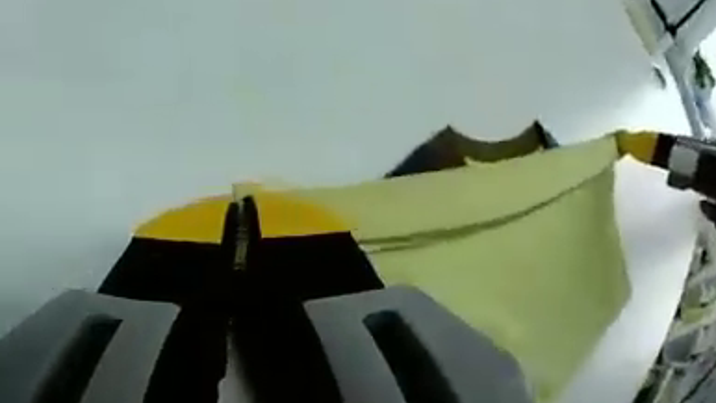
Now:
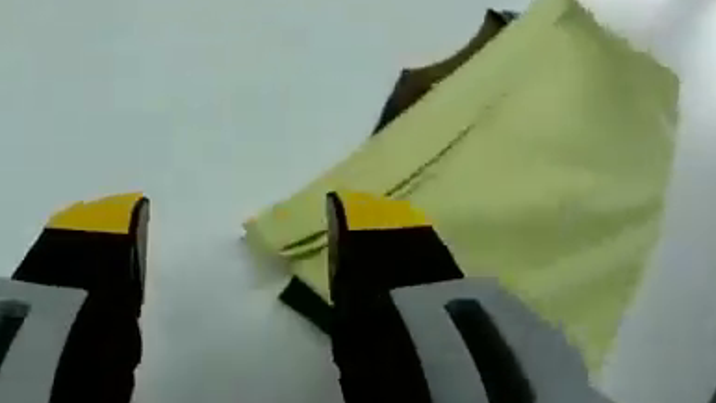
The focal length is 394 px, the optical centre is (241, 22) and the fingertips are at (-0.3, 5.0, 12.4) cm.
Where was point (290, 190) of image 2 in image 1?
[294, 182]
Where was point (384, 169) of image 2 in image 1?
[386, 216]
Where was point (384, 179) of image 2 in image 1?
[383, 226]
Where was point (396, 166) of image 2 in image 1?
[396, 219]
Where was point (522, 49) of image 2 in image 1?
[545, 180]
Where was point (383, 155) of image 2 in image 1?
[390, 200]
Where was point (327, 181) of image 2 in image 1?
[331, 193]
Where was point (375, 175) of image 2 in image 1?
[378, 217]
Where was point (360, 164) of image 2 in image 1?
[368, 197]
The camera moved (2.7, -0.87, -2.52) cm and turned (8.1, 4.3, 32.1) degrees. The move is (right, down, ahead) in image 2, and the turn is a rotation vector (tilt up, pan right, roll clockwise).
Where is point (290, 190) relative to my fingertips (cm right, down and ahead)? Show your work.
In image 1: (294, 182)
Lens distortion: small
Corrected for the turn = (294, 182) rotated by (-8.1, -4.3, -32.1) degrees = (364, 197)
Shift in x = 364 - 290 = 74 px
Pixels from centre = 364 - 241 = 123 px
Depth = (focal length * move right - pixels from centre * move ahead) / shift = (394 * 2.7 - 123 * (-2.52)) / 74 = (1063.8 - (-309.96)) / 74 = 1373.76 / 74 = 18.6 cm
Right of the camera ~ 2.5 cm
Down from the camera ~ 8.5 cm
Offset = (right, down, depth) - fingertips = (2.5, 8.5, 18.6) - (-0.3, 5.0, 12.4) = (2.8, 3.5, 6.2) cm
Would the fingertips close on that exact spot? no
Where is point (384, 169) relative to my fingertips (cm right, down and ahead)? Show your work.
In image 1: (386, 216)
Lens distortion: too large to triangulate
Depth ~ 16.6 cm
Right of the camera ~ 6.7 cm
Down from the camera ~ 6.9 cm
Offset = (right, down, depth) - fingertips = (6.7, 6.9, 16.6) - (-0.3, 5.0, 12.4) = (7.0, 1.9, 4.2) cm
Would the fingertips close on that exact spot? no
